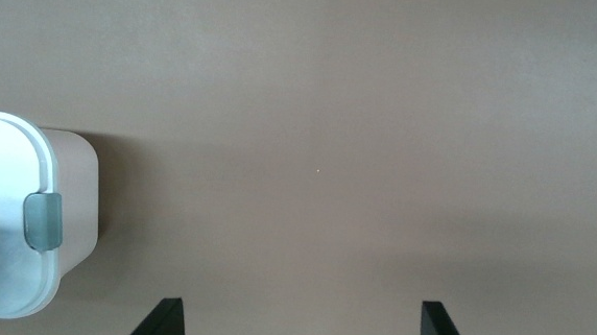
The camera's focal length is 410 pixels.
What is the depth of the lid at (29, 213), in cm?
48.3
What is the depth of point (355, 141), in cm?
59.2
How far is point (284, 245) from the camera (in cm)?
61.1
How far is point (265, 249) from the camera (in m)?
0.612
